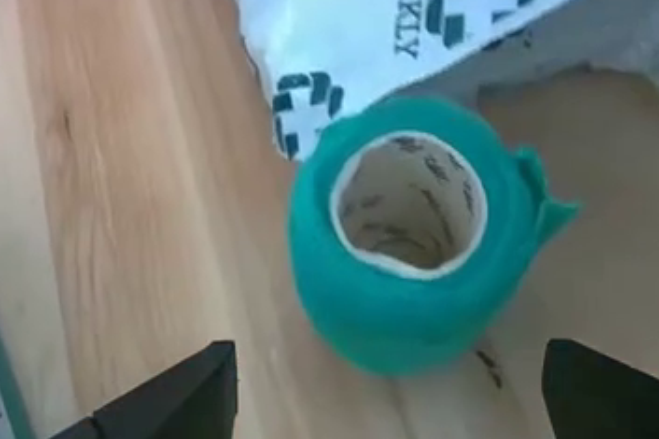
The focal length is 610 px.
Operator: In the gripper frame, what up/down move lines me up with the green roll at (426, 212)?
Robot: Up 2.1 cm
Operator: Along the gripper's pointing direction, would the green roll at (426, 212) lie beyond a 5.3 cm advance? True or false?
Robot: False
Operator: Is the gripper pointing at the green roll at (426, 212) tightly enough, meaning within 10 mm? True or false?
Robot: False
